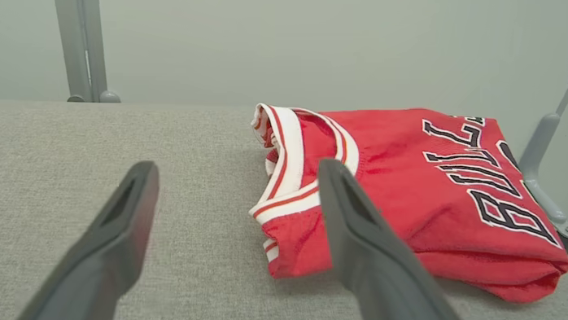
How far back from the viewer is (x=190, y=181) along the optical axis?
0.325 m

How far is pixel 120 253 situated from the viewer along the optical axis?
0.078 metres

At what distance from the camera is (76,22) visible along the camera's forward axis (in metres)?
0.584

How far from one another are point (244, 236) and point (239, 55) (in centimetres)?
45.9

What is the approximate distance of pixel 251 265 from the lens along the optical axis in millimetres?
267

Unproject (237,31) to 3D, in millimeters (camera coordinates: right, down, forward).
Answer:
(-78, -215, 655)

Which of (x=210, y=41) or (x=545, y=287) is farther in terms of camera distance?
(x=210, y=41)

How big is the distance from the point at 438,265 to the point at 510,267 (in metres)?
0.046

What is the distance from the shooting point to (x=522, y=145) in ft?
3.116

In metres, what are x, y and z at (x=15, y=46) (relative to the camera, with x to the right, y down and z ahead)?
(-0.438, -0.186, 0.583)

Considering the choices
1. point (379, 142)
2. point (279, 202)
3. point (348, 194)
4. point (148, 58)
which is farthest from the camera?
point (148, 58)

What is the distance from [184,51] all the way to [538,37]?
0.654 meters

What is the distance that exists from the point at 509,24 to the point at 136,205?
0.847m

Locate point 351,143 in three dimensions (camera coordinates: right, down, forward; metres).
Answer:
(0.049, -0.012, 0.308)

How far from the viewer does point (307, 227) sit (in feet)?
0.814

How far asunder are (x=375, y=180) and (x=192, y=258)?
135 millimetres

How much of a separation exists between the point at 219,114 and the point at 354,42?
381 millimetres

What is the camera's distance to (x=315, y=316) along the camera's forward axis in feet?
0.815

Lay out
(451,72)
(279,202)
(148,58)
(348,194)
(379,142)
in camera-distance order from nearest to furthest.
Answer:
(348,194)
(279,202)
(379,142)
(148,58)
(451,72)

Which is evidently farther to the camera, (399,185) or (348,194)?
(399,185)

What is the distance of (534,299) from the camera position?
0.281 meters

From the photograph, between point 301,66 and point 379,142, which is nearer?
point 379,142

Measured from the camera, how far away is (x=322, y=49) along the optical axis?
2.323 ft
